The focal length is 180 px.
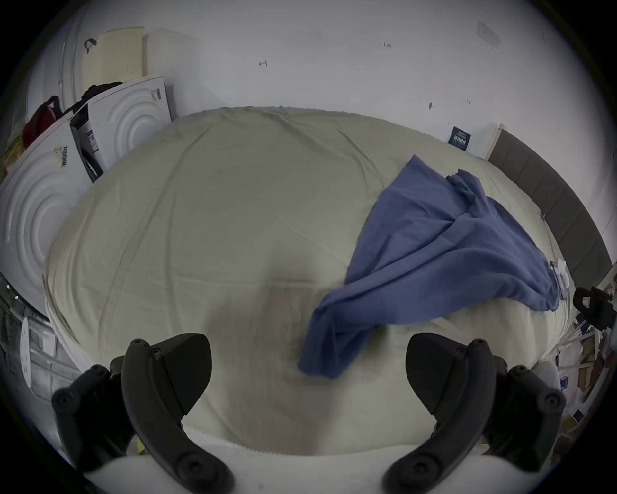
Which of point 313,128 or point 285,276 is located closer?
point 285,276

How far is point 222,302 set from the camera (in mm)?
156

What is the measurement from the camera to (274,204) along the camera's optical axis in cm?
23.9

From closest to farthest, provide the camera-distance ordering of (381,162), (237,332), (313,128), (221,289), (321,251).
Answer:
(237,332) → (221,289) → (321,251) → (381,162) → (313,128)

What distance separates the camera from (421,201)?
0.864 feet

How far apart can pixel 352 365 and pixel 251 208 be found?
0.213m

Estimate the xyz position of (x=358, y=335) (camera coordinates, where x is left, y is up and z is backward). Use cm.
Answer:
(-4.3, -7.7, -14.4)

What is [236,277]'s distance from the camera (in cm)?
17.3

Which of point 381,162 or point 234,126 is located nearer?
point 381,162

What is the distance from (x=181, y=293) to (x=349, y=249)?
190 mm

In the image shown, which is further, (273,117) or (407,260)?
(273,117)

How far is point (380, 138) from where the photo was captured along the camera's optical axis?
0.477m

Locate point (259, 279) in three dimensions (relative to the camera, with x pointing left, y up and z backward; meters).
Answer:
(0.049, -0.032, -0.174)

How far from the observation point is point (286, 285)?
17.2 centimetres

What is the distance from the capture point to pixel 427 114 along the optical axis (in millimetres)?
756

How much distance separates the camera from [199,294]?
15.8 cm

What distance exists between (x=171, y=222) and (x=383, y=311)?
28.4cm

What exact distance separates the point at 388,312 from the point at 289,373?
100mm

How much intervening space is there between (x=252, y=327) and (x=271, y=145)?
362 millimetres

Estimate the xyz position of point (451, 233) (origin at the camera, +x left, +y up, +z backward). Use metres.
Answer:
(-0.204, 0.021, -0.209)

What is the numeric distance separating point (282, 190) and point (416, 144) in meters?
0.598

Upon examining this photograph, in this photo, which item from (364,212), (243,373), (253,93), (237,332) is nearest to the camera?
(243,373)

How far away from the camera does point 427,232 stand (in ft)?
0.697
